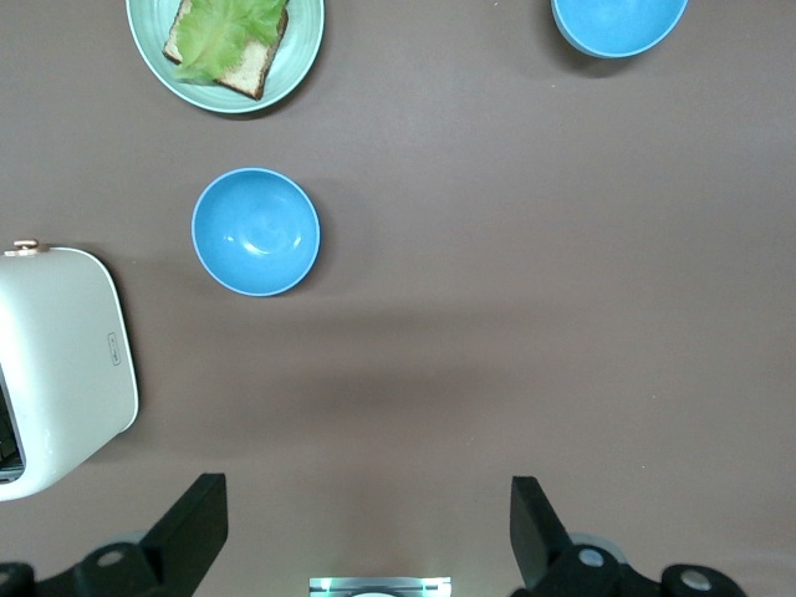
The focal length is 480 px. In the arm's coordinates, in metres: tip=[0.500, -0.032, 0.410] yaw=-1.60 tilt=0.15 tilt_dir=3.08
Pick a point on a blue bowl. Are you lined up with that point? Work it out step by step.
Blue bowl: at (255, 229)
Going straight down, the gripper lands at: (394, 271)
Offset right in the image ≈ -0.157 m
Offset up in the image ≈ 0.052 m
Image right, in the arm's axes = (cos(yaw), sin(yaw)) = (cos(-1.60), sin(-1.60)) = (-0.029, -1.000)
Image up, in the arm's axes = (-sin(yaw), cos(yaw)) = (1.000, -0.029)
Move = offset right × image right + offset up × image up = -0.157 × (-0.029, -1.000) + 0.052 × (1.000, -0.029) = (0.057, 0.155) m
Goal = tip + move = (0.500, -0.032) + (0.057, 0.155) = (0.557, 0.123) m
Length of the move = √(0.057² + 0.155²) = 0.165 m
Lined up (within 0.02 m)? 0.165 ≥ 0.02, so no
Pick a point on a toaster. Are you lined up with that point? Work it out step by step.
Toaster: at (67, 376)
Going straight down, the gripper lands at: (394, 271)
Offset right in the image ≈ -0.316 m
Offset up in the image ≈ -0.074 m
Image right, in the arm's axes = (cos(yaw), sin(yaw)) = (cos(-1.60), sin(-1.60)) = (-0.029, -1.000)
Image up, in the arm's axes = (-sin(yaw), cos(yaw)) = (1.000, -0.029)
Move = offset right × image right + offset up × image up = -0.316 × (-0.029, -1.000) + (-0.074) × (1.000, -0.029) = (-0.065, 0.318) m
Goal = tip + move = (0.500, -0.032) + (-0.065, 0.318) = (0.435, 0.286) m
Length of the move = √((-0.065)² + 0.318²) = 0.325 m
Lined up (within 0.02 m)? 0.325 ≥ 0.02, so no
